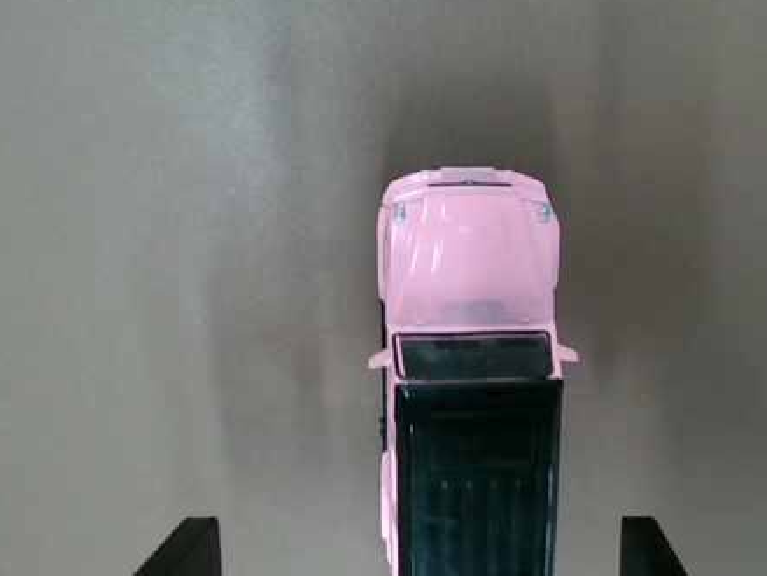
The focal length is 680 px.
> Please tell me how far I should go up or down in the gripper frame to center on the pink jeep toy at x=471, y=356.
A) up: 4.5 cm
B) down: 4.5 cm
A) up: 4.5 cm
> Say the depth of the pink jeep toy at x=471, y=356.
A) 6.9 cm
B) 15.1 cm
B) 15.1 cm
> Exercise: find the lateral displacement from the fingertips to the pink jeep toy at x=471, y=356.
Right: 1.2 cm.
